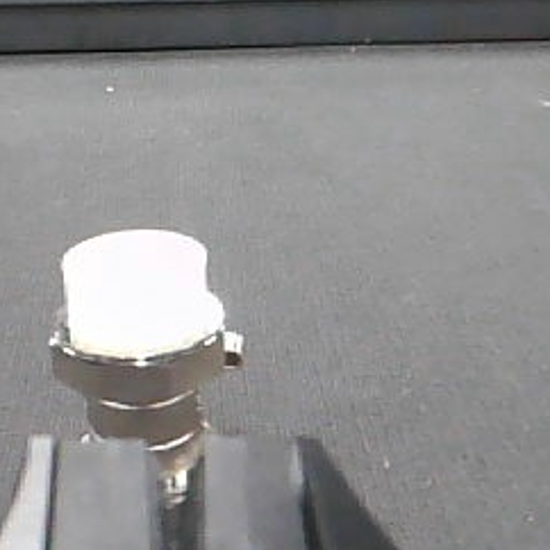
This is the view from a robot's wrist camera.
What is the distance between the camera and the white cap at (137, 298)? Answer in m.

0.298

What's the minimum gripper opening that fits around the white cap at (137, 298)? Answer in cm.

3.8

